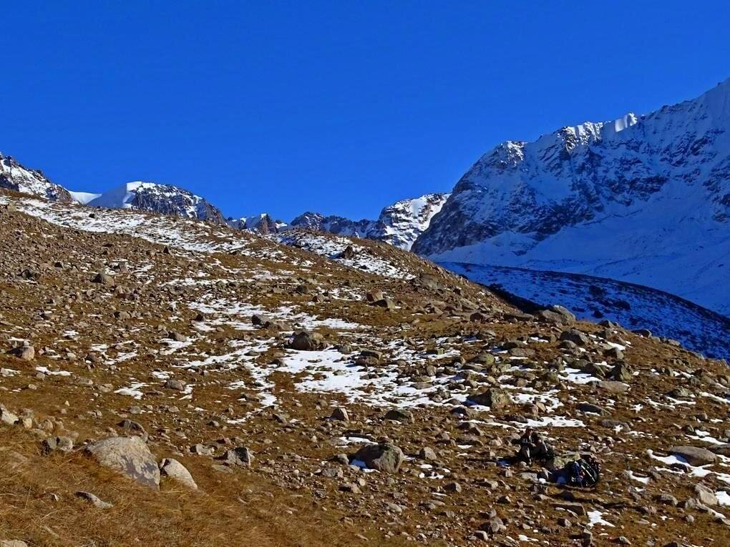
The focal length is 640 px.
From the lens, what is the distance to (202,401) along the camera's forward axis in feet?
49.6

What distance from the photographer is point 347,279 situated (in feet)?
118

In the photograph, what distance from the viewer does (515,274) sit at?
69.9 metres

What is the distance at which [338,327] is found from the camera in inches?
967

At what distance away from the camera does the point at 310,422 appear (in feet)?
46.9

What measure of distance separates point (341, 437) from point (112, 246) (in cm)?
2743

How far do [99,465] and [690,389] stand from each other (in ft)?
51.2

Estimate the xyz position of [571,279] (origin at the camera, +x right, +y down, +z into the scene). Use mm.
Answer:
(22463, 707, 70513)

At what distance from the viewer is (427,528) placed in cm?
992

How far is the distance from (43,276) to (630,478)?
77.4ft

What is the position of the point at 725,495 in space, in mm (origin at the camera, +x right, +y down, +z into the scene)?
(6811, 4210, 12320)

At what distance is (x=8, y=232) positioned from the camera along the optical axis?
34039mm

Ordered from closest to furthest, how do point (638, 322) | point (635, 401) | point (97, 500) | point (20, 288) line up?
point (97, 500) < point (635, 401) < point (20, 288) < point (638, 322)

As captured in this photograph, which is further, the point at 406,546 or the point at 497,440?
the point at 497,440

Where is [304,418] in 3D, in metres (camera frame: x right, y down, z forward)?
(-1.38, 3.30, 14.57)

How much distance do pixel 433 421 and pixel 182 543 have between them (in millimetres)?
7951

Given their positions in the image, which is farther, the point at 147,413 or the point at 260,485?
the point at 147,413

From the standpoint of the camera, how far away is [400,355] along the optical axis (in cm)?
2038

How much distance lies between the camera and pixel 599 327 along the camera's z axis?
24.9 m

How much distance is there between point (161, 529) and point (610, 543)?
22.1 ft

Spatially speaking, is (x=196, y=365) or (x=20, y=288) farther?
(x=20, y=288)

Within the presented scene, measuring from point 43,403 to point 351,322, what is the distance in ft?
46.0

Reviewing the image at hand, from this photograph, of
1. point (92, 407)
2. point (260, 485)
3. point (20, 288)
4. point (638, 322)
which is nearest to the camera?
point (260, 485)
